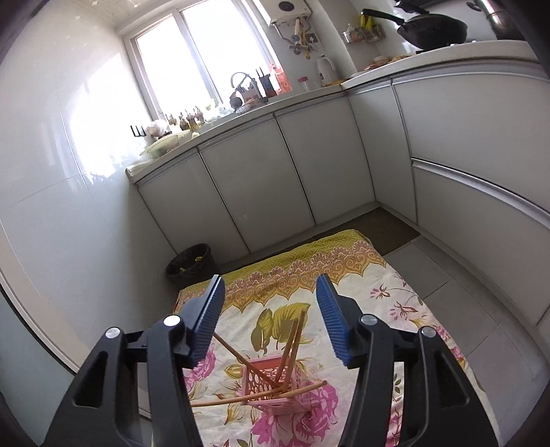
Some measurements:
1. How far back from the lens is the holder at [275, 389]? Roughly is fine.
Approx. 0.23 meters.
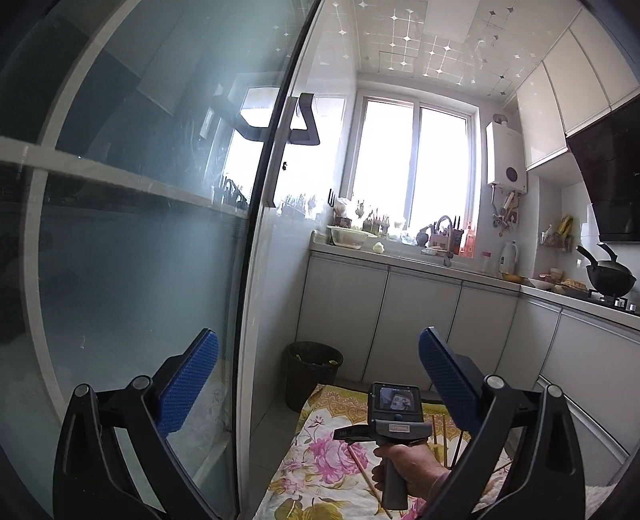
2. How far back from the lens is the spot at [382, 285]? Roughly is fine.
Approx. 1.19 meters.
